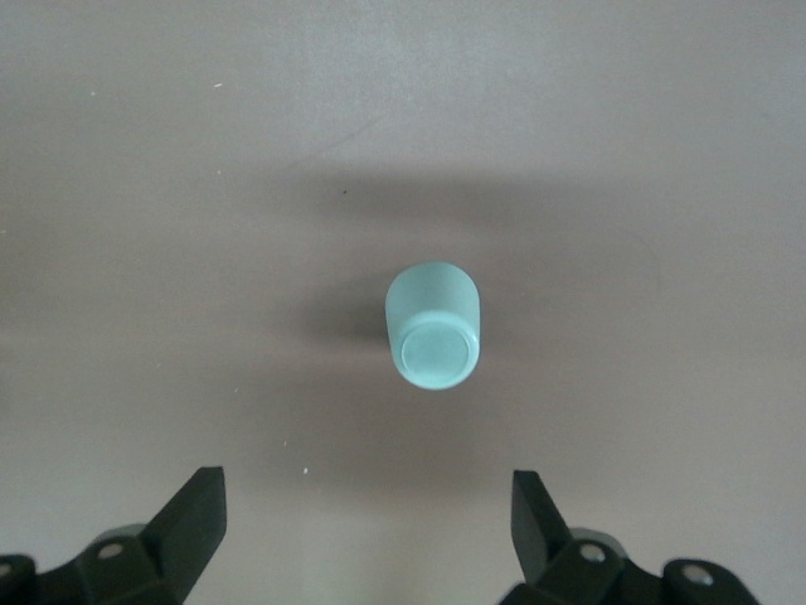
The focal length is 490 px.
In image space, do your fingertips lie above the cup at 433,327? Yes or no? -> no
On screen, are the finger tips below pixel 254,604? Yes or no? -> no
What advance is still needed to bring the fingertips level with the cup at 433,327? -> about 14.0 centimeters
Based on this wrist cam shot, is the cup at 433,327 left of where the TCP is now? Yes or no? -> no
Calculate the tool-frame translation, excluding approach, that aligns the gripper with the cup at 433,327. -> right by 2.9 centimeters; up by 3.0 centimeters
